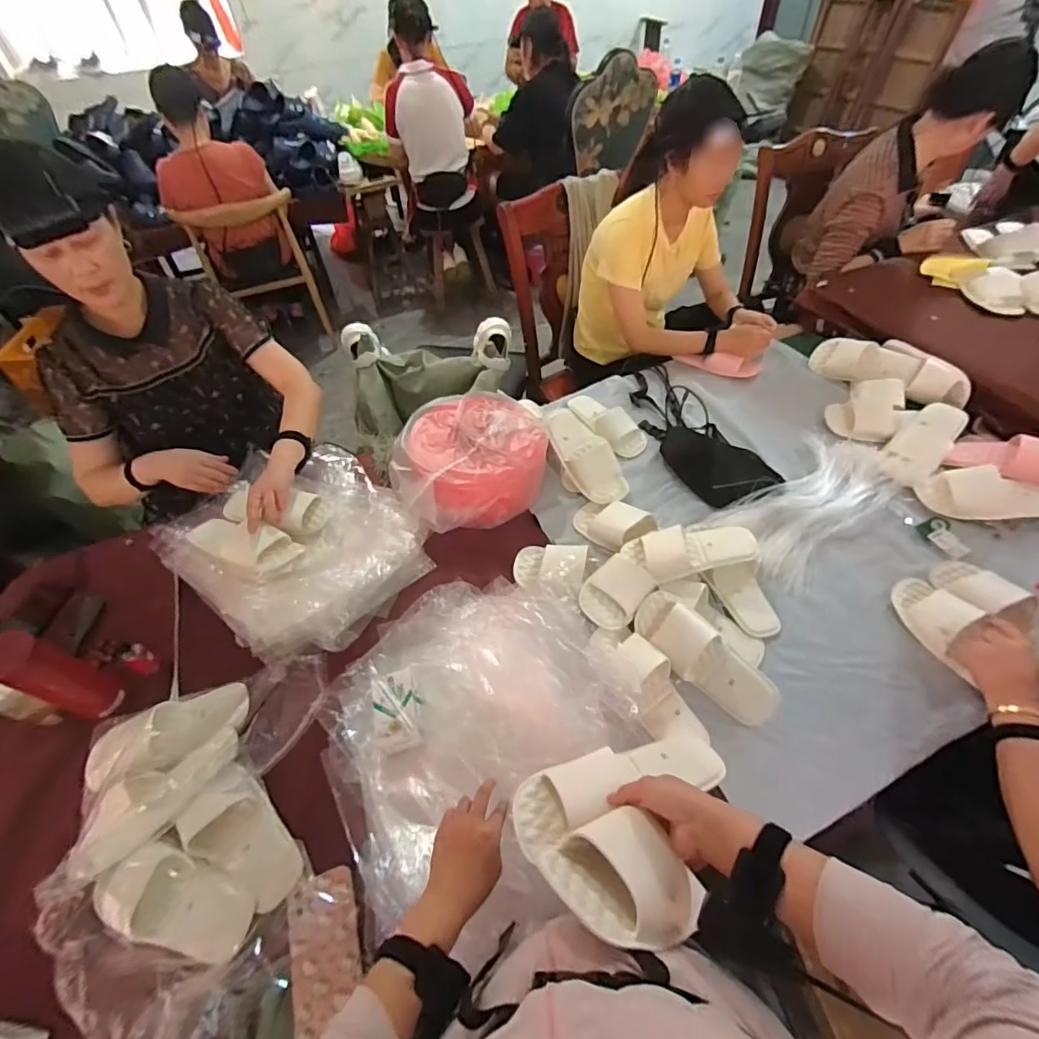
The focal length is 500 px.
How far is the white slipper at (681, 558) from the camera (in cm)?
88.4
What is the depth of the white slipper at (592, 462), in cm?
105.6
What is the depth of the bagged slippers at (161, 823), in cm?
67.8
